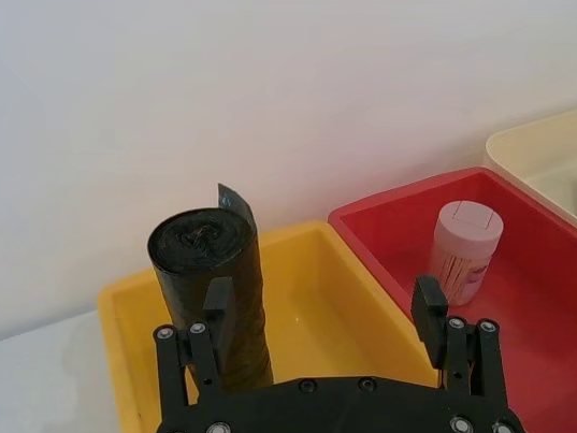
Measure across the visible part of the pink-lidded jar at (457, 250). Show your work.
True size ≈ 4.7 cm
Endpoints: (434, 242), (488, 262)
Apparent size = sqrt((488 - 434)^2 + (262 - 242)^2) = 58 px
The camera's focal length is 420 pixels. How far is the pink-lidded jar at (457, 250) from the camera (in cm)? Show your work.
Depth = focal length * true size / apparent size = 420 * 4.7 / 58 = 34.0 cm
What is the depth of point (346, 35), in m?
0.334
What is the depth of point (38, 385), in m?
0.324
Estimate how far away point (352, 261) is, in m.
0.334
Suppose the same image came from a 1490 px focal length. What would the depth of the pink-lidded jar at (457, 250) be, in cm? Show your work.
Depth = focal length * true size / apparent size = 1490 * 4.7 / 58 = 120.7 cm
